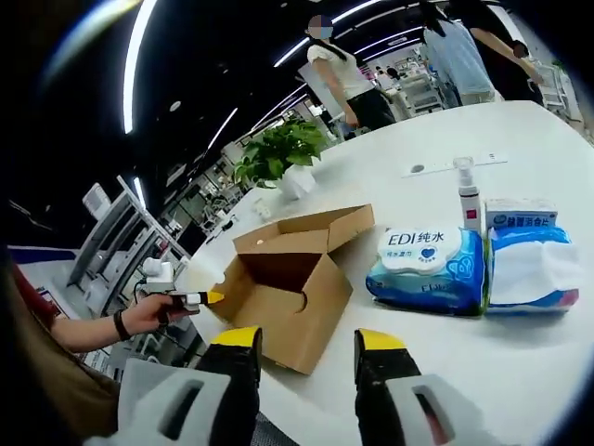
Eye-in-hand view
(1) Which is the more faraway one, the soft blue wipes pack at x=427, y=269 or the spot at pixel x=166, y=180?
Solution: The spot at pixel x=166, y=180.
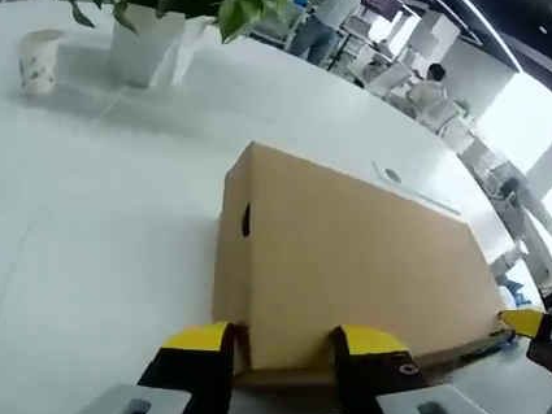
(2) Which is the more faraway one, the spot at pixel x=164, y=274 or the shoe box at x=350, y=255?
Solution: The spot at pixel x=164, y=274.
